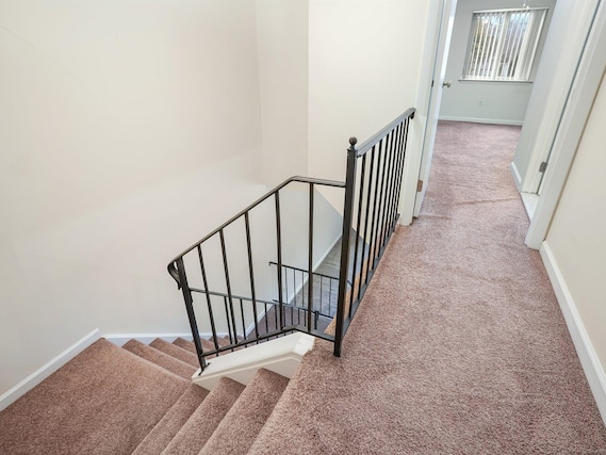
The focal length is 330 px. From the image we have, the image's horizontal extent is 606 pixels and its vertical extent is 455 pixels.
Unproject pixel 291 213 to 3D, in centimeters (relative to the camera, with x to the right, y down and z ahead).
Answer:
(-16, -19, 444)

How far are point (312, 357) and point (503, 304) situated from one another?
43.1 inches

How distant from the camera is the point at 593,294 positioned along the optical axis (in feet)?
4.69

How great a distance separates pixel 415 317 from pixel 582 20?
2386 mm

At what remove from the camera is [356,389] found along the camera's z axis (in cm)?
127

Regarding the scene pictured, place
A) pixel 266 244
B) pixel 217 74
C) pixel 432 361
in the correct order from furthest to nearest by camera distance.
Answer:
pixel 266 244, pixel 217 74, pixel 432 361

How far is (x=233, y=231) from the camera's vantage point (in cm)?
344

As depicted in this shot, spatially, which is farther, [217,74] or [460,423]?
[217,74]

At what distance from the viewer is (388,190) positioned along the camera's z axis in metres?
2.04

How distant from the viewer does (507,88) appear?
6023mm

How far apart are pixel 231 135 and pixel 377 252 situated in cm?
175

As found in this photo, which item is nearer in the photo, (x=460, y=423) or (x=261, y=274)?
(x=460, y=423)

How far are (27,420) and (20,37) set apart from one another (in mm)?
1953

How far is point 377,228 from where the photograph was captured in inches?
74.1

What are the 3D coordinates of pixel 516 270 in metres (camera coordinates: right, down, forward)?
(1.30, 0.26, 2.02)

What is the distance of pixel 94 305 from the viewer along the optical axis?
219 centimetres

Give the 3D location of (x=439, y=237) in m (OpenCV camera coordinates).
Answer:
(1.00, 0.07, 2.41)

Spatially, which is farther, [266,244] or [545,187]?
[266,244]

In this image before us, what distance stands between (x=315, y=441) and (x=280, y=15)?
3.31m

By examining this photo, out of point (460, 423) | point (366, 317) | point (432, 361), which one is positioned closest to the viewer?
point (460, 423)

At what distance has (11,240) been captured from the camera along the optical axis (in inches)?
65.2

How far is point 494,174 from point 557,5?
61.3 inches

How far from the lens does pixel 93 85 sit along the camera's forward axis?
181 centimetres
